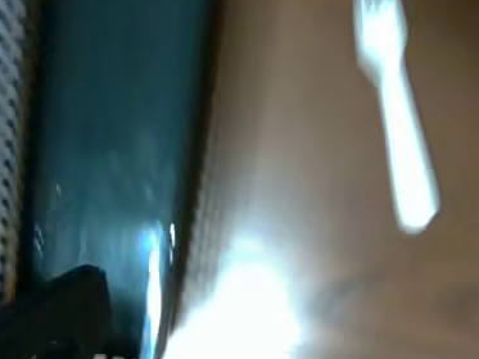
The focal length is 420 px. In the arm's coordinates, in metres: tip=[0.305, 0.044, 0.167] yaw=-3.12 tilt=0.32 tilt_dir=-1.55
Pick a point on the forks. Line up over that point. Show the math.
Forks: pixel (393, 116)
Where the gripper would land: (300, 174)
Error right in the image ≈ 0.060 m
Error up in the image ≈ 0.039 m
Image right, in the arm's axes = (cos(yaw), sin(yaw)) = (cos(-3.12), sin(-3.12)) = (-1.000, -0.022)
Image up, in the arm's axes = (-sin(yaw), cos(yaw)) = (0.022, -1.000)
Move = error right · image right + error up · image up = 0.060 · (-1.000, -0.022) + 0.039 · (0.022, -1.000) = (-0.059, -0.040) m
Target = tip + move = (0.305, 0.044) + (-0.059, -0.040) = (0.246, 0.004) m
Distance to move = √((-0.059)² + (-0.040)²) = 0.071 m
Already lined up (within 0.02 m)? 0.071 ≥ 0.02, so no
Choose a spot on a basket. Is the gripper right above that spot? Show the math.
Basket: pixel (125, 116)
Where the gripper would land: (300, 174)
Error right in the image ≈ -0.114 m
Error up in the image ≈ 0.037 m
Image right, in the arm's axes = (cos(yaw), sin(yaw)) = (cos(-3.12), sin(-3.12)) = (-1.000, -0.022)
Image up, in the arm's axes = (-sin(yaw), cos(yaw)) = (0.022, -1.000)
Move = error right · image right + error up · image up = -0.114 · (-1.000, -0.022) + 0.037 · (0.022, -1.000) = (0.115, -0.034) m
Target = tip + move = (0.305, 0.044) + (0.115, -0.034) = (0.420, 0.010) m
Distance to move = √(0.115² + (-0.034)²) = 0.120 m
Lined up (within 0.02 m)? 0.120 ≥ 0.02, so no
